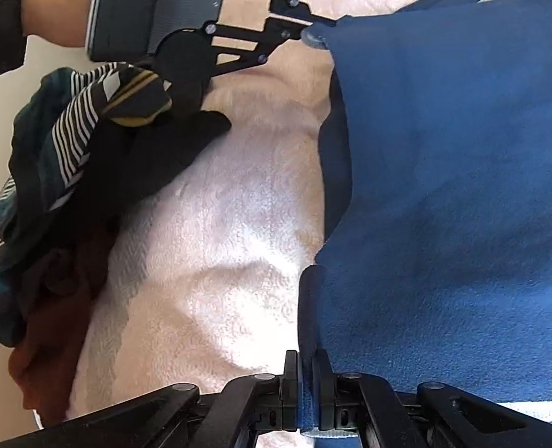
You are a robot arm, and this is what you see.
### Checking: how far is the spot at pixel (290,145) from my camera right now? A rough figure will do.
306 mm

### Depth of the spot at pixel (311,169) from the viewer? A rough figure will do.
282 mm

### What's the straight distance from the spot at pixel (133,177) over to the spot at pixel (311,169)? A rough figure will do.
184 mm

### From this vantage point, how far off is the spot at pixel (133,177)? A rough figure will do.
353 mm

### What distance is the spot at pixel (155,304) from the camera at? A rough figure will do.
306 mm

